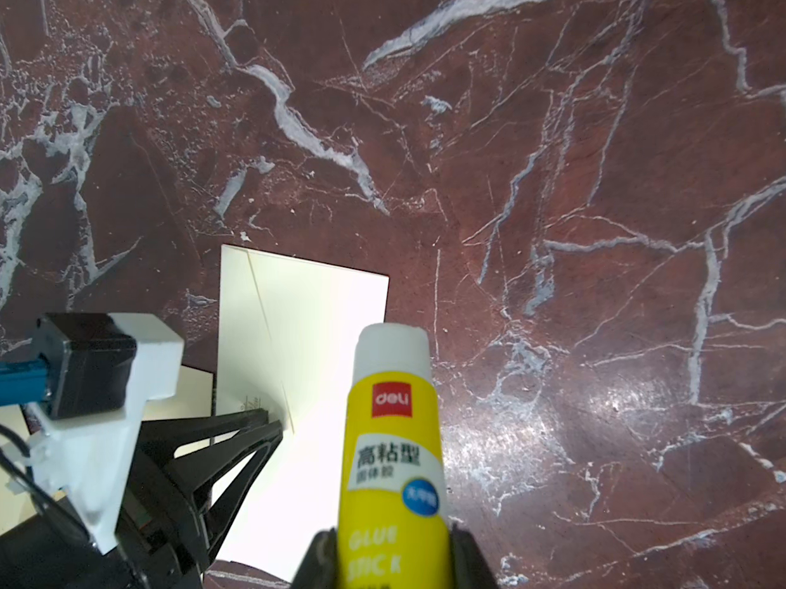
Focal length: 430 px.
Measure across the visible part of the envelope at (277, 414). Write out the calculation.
True span ~ 22.1 cm
Edge pixels: (248, 565), (307, 260)
Span in the image = sqrt((307 - 248)**2 + (565 - 260)**2) = 311 px
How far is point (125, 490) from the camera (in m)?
0.20
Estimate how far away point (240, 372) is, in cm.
29.0
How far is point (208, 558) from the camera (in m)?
0.23
